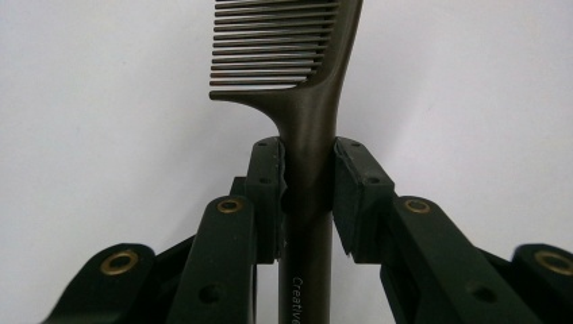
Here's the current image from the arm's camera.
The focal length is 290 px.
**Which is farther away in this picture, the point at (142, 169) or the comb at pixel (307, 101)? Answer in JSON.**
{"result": "point at (142, 169)"}

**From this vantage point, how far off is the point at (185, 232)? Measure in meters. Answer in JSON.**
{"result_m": 0.153}

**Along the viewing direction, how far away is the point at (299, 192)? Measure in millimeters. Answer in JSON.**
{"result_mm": 94}

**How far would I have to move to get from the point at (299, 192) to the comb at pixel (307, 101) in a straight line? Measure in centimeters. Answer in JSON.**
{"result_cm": 2.9}

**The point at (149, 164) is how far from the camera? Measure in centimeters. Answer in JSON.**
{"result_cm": 16.5}

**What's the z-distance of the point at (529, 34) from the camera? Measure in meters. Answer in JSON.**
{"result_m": 0.190}

